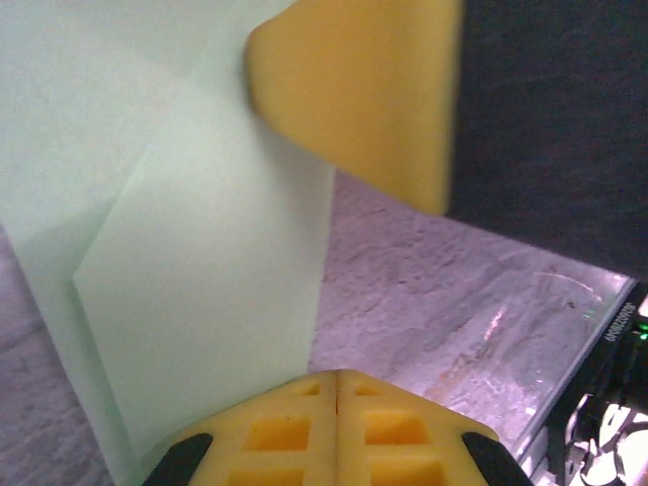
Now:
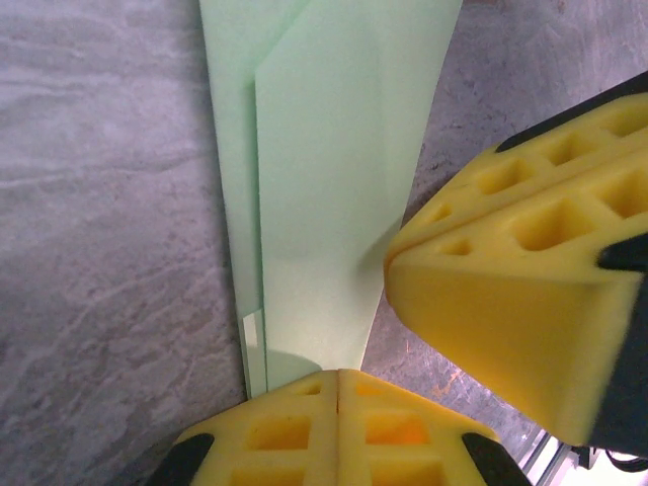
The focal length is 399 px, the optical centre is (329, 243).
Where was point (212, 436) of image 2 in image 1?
on the gripper
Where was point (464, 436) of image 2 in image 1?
on the gripper
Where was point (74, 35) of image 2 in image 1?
out of view
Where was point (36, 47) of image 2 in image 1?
out of view
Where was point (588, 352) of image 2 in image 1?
out of view
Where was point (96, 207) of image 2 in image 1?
out of view
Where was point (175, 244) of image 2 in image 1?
[34, 414]
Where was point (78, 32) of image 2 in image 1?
out of view
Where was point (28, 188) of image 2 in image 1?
out of view
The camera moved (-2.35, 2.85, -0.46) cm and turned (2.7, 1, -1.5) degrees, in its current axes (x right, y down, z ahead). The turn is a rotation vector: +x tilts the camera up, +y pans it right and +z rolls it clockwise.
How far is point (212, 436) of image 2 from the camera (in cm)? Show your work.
In image 1: it moves with the camera, so can't triangulate
Depth by eye ~ 6.3 cm
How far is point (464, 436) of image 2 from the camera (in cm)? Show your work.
In image 1: it moves with the camera, so can't triangulate
Depth by eye ~ 6.2 cm
